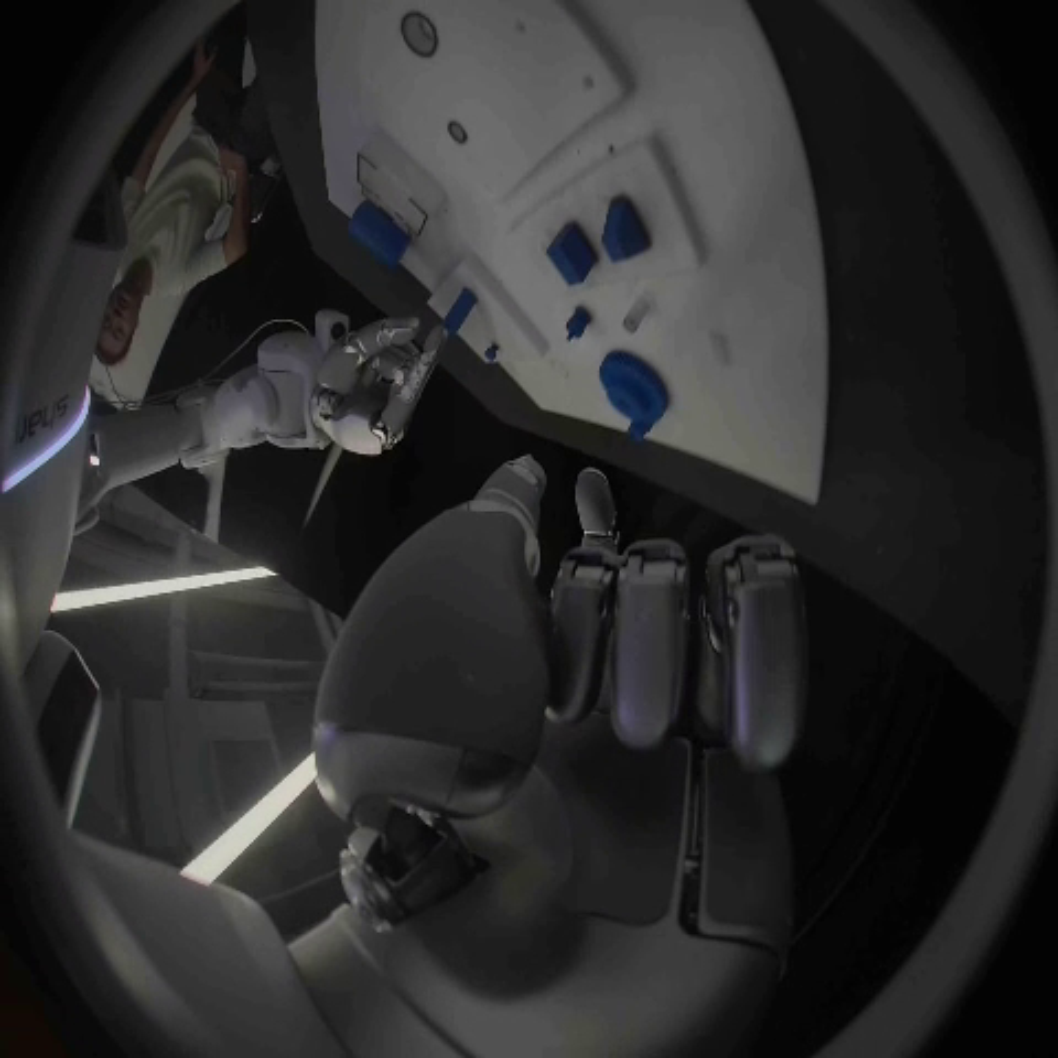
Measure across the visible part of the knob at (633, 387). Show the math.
Actual size: about 6.1 cm
Edge pixels: (609, 352), (657, 421)
Size in pixels = sqrt((657 - 609)^2 + (421 - 352)^2) = 84 px
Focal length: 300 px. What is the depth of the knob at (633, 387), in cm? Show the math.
Distance from the camera = focal length * actual size / size in pixels = 300 * 6.1 / 84 = 21.8 cm
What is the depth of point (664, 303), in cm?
14.0
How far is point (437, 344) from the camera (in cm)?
24.1
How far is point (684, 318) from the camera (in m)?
0.139
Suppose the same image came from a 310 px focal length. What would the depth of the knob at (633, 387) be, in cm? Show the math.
Distance from the camera = focal length * actual size / size in pixels = 310 * 6.1 / 84 = 22.5 cm
